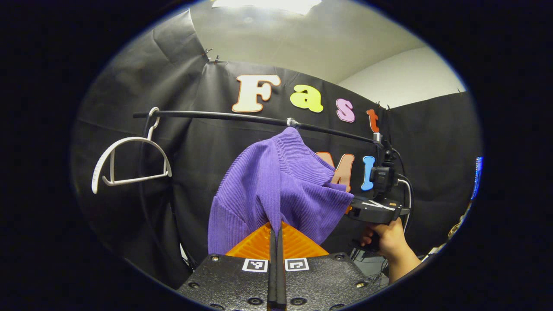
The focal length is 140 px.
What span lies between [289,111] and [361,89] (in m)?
1.60

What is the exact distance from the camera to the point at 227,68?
70.8 cm

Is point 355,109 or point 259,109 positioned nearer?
point 259,109

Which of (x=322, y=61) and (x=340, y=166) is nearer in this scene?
(x=340, y=166)

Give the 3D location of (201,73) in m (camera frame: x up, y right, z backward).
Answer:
(0.586, -0.457, -0.603)

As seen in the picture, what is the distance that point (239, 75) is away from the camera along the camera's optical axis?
0.71 metres

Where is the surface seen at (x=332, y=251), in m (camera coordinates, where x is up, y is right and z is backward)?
(-0.774, 0.413, -0.717)

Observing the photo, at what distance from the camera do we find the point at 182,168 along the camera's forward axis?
0.53 metres

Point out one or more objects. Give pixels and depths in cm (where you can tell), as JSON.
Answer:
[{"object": "black rail", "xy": [224, 115], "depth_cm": 28.1}, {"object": "purple ribbed sweater", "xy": [276, 181]}, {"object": "empty white hanger", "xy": [129, 162]}]

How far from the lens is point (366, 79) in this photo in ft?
4.52

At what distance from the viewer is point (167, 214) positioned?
0.44 metres

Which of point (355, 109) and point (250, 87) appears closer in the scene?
point (250, 87)

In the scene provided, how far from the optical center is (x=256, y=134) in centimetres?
67.6

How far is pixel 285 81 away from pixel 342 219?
1.08m

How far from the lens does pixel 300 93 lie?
0.77 metres

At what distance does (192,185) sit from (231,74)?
78.0 centimetres

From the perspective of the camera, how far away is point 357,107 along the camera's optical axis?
902 millimetres

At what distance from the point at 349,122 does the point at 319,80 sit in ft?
1.39
